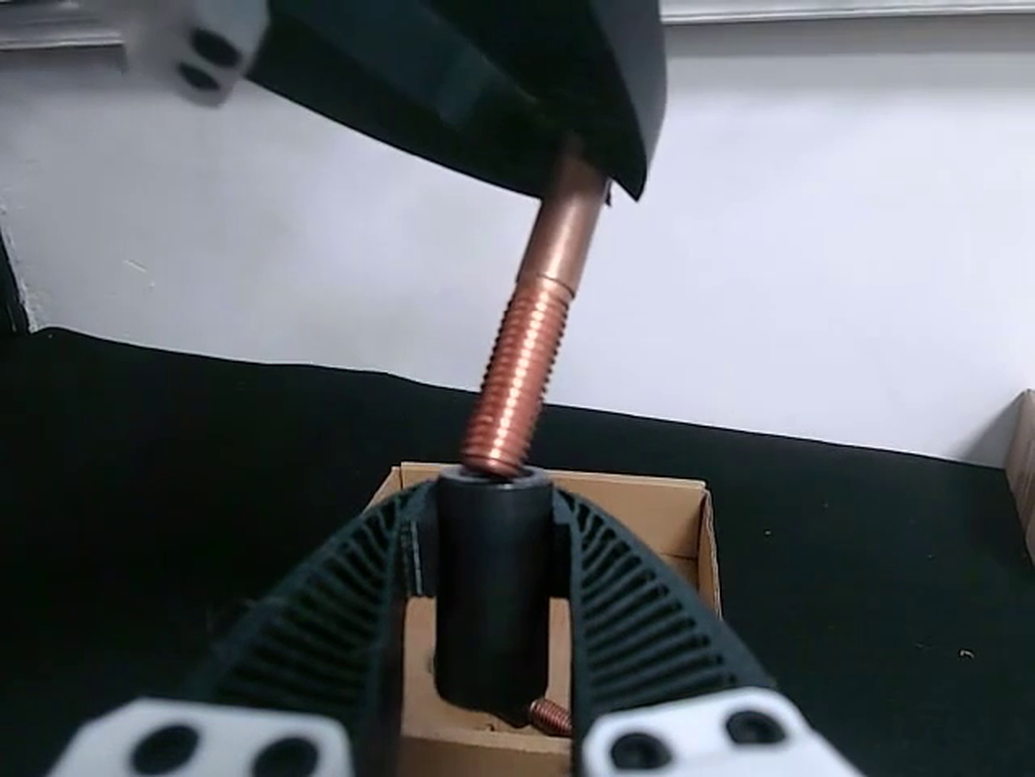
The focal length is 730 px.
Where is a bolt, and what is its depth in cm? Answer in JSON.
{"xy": [526, 358], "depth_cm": 12.8}
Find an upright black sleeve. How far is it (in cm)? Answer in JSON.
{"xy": [489, 601], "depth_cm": 12.2}
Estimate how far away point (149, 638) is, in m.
0.326
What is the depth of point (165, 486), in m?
0.446
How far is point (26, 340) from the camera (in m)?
0.705
